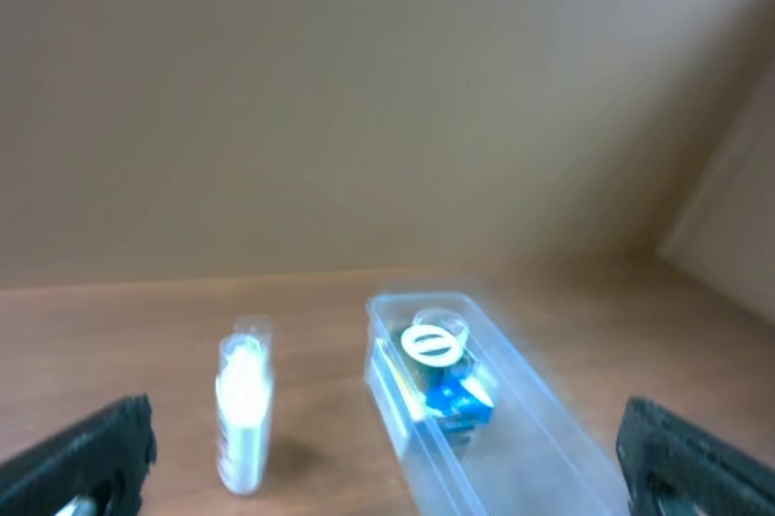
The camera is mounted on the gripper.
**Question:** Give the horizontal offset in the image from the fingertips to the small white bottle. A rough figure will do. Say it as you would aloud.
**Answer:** Eleven centimetres to the left.

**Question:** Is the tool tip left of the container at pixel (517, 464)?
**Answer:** Yes.

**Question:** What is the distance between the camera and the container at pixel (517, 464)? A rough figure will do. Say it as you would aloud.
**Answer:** Forty-eight centimetres.

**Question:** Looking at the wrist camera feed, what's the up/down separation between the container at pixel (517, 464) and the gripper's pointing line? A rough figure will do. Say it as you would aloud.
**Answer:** Thirty-three centimetres down.

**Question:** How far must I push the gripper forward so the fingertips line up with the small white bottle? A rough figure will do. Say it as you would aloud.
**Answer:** Twenty-one centimetres.

